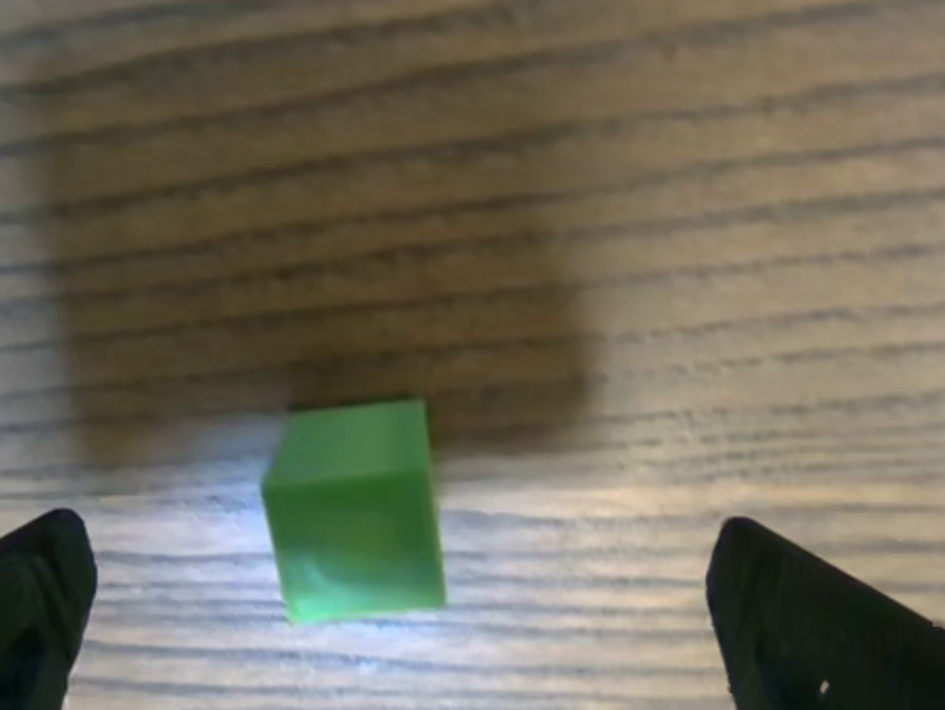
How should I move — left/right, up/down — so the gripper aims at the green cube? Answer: Left: 0.7 cm, then up: 0.2 cm.
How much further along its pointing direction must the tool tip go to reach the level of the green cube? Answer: 0.6 cm.
